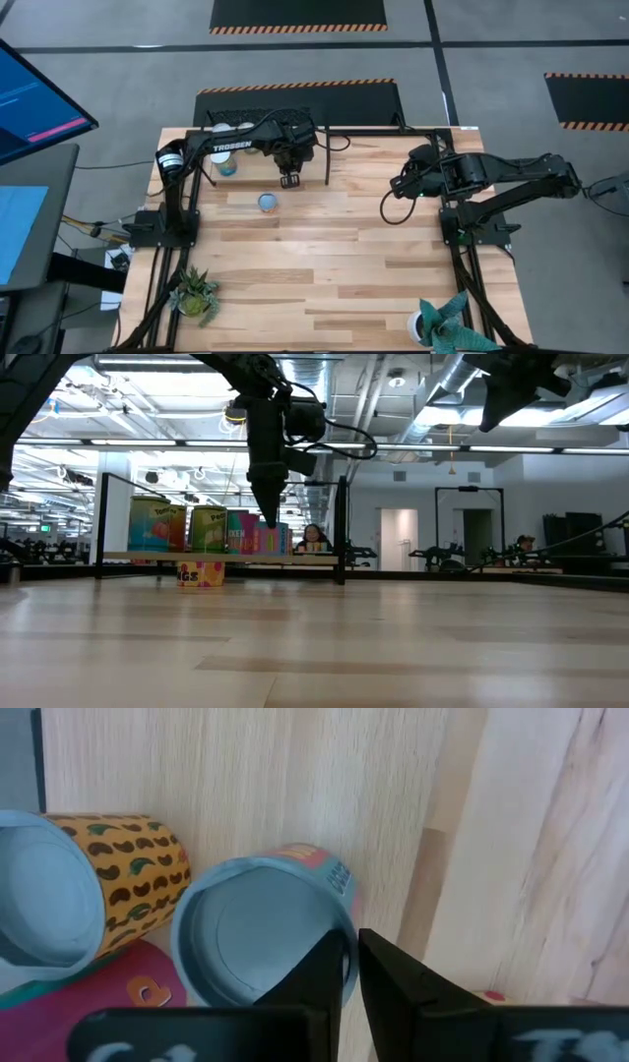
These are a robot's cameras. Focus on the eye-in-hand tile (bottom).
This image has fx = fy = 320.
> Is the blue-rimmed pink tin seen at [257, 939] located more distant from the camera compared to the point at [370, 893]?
no
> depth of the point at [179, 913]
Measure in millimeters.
The depth is 107mm.
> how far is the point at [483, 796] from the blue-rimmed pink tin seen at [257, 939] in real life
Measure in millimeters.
About 148mm apart.
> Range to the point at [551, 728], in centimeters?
Its depth is about 16.6cm.
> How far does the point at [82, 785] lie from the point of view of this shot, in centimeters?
About 16.5cm from the camera.
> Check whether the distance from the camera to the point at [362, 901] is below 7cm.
no
